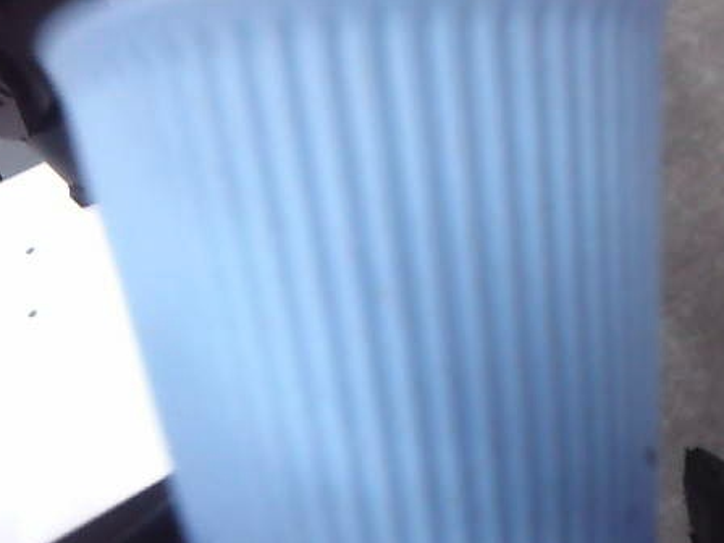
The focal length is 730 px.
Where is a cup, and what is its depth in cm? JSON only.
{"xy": [391, 336], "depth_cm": 6.8}
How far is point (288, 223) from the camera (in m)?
0.07
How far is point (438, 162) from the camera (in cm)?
6.4
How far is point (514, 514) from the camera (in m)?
0.07
